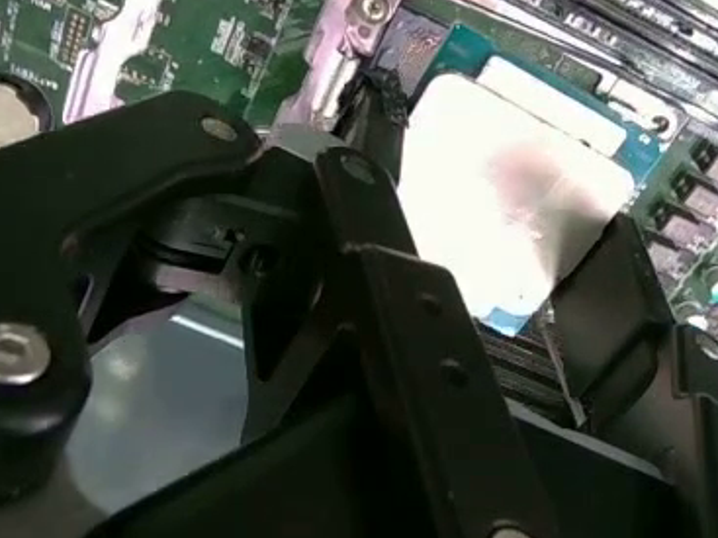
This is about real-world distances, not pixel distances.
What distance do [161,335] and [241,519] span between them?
0.608 feet

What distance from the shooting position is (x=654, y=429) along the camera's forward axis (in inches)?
4.15

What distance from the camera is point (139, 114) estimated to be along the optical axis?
4.10 inches

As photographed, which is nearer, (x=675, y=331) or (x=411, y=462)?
(x=411, y=462)

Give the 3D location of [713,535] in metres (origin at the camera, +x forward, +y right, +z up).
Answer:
(0.078, 0.037, -0.028)

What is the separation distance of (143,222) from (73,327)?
0.03 meters

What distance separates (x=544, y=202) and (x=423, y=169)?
0.96 inches

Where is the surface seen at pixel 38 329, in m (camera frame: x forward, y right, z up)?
(0.070, -0.027, -0.005)

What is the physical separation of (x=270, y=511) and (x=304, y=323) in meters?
0.04

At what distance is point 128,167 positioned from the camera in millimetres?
94

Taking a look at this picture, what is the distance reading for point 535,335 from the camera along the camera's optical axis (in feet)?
0.82

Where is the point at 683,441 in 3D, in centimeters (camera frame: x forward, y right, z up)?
(9.6, 4.1, -2.2)

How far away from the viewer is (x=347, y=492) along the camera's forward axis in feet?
0.24

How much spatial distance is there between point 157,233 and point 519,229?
7.4 cm

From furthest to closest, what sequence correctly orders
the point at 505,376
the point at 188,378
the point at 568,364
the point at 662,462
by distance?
1. the point at 505,376
2. the point at 188,378
3. the point at 568,364
4. the point at 662,462

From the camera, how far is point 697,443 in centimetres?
9.3

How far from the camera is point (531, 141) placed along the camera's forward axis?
5.53 inches

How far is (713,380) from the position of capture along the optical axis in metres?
0.11

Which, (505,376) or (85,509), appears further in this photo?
(505,376)

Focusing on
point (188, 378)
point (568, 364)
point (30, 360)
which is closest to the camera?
point (30, 360)

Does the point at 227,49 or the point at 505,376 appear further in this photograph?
the point at 505,376

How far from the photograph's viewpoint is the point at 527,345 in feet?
0.82

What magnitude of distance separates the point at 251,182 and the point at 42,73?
0.13m
